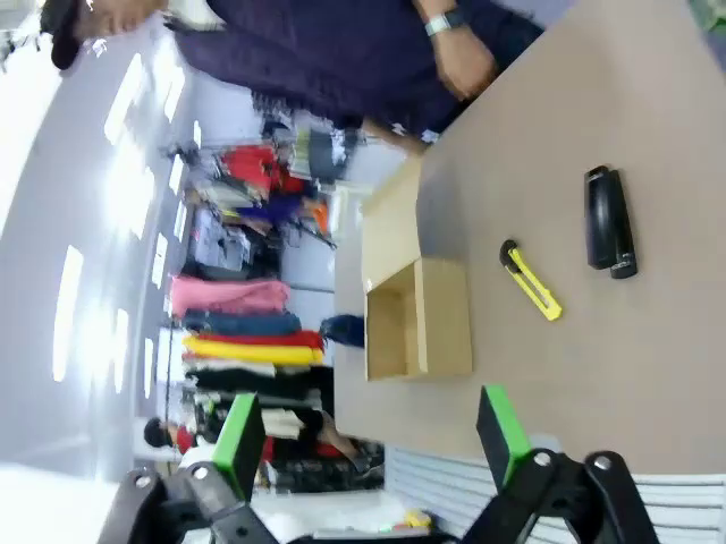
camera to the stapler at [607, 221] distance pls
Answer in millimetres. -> 357 millimetres, roughly.
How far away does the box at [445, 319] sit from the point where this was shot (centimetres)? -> 62.0 centimetres.
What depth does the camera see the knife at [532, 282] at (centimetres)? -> The depth is 51.2 centimetres.
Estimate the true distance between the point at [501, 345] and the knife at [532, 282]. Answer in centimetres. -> Best guess: 10.5 centimetres.
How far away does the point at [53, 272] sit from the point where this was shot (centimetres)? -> Around 255.3 centimetres.
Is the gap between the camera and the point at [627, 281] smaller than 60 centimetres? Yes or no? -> Yes
